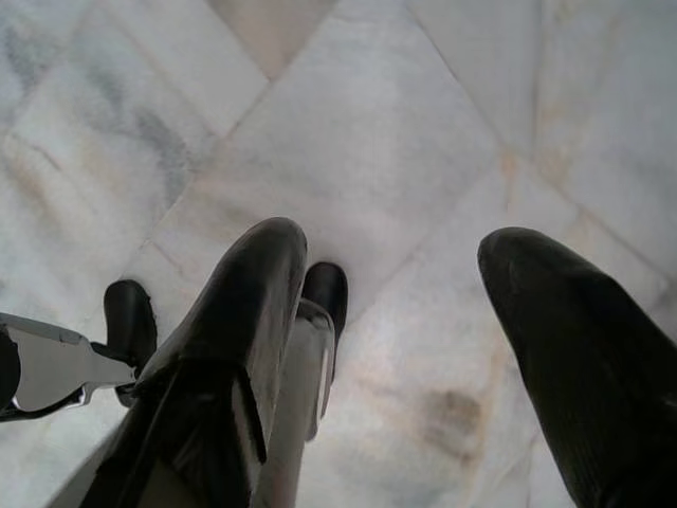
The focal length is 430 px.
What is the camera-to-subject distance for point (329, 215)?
0.63 meters

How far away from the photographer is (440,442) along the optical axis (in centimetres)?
64.6

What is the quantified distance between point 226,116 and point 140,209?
190mm

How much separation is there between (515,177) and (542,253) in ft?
1.89

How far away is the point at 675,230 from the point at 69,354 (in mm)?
772

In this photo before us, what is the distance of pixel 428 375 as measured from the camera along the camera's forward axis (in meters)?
0.64

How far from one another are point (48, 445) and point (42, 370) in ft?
1.30

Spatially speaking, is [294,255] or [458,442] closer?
[294,255]

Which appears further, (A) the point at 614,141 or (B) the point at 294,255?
(A) the point at 614,141

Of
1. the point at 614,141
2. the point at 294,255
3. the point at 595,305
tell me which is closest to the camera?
the point at 595,305

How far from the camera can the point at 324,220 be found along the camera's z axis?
62.7 centimetres

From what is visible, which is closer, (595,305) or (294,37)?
(595,305)

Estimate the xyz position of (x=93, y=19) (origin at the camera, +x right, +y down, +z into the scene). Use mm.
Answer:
(-359, -341, 630)

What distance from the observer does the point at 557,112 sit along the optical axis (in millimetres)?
598

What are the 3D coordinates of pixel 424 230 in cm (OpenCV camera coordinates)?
(12.5, -3.0, 62.0)

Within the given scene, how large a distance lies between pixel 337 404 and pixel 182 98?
1.674 ft

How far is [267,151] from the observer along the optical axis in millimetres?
623

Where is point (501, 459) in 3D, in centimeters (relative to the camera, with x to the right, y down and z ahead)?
(24.6, 31.3, 64.2)

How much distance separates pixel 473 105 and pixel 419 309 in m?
0.30

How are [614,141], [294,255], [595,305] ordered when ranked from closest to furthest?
[595,305] → [294,255] → [614,141]

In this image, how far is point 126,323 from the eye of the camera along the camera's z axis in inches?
23.79

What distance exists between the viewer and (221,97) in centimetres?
62.2

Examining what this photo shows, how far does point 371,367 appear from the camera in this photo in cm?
64.3
